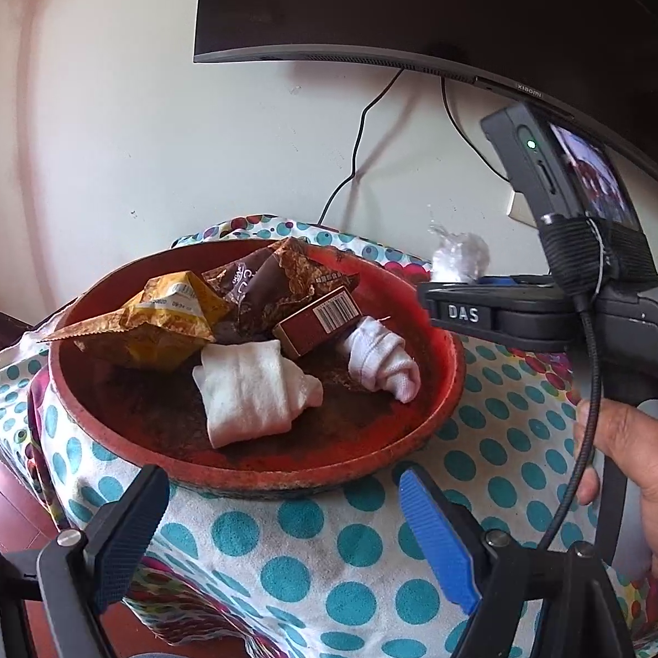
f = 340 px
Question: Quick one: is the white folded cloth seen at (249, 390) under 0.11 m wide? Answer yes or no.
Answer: yes

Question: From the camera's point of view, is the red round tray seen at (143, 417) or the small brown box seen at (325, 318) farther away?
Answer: Between the small brown box seen at (325, 318) and the red round tray seen at (143, 417), the object deeper in the scene is the small brown box.

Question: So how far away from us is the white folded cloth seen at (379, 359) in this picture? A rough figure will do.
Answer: The range from the camera to the white folded cloth seen at (379, 359) is 0.22 m.

